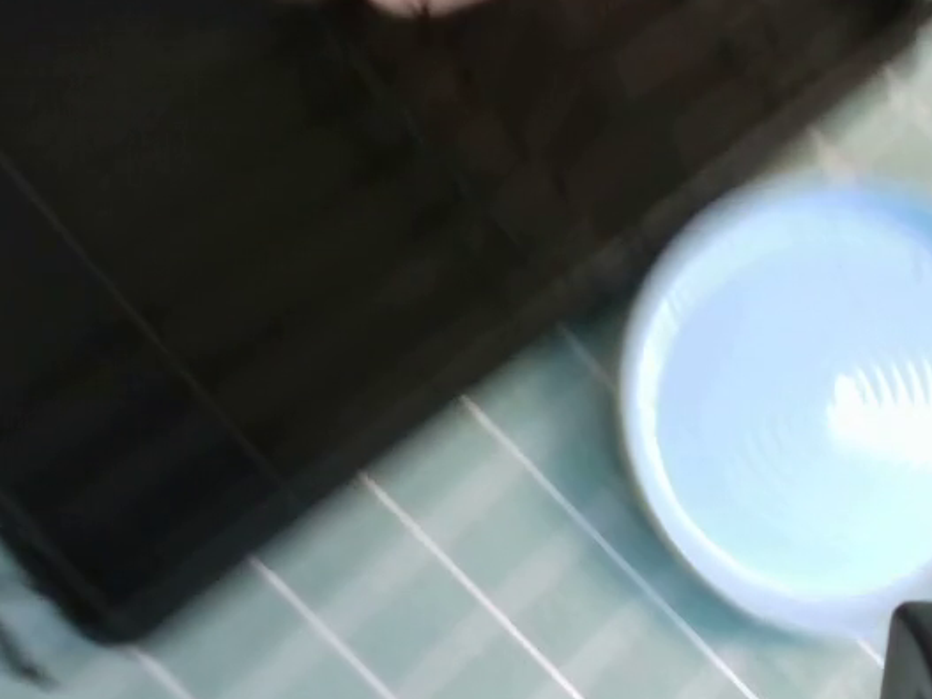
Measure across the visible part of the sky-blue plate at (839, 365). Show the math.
Physical size ≈ 19.4 cm
Edges: (716, 589), (917, 199)
Apparent size = √((917 − 716)² + (589 − 199)²) = 439 px
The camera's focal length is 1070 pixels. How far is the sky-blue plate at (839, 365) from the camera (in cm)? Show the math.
Depth = focal length × physical size ÷ apparent size = 1070 × 19.4 ÷ 439 = 47.3 cm
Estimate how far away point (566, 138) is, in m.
0.452
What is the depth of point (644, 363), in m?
0.437
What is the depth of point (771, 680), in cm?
44.5
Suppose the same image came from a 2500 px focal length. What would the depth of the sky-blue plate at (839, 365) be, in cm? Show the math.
Depth = focal length × physical size ÷ apparent size = 2500 × 19.4 ÷ 439 = 110.5 cm
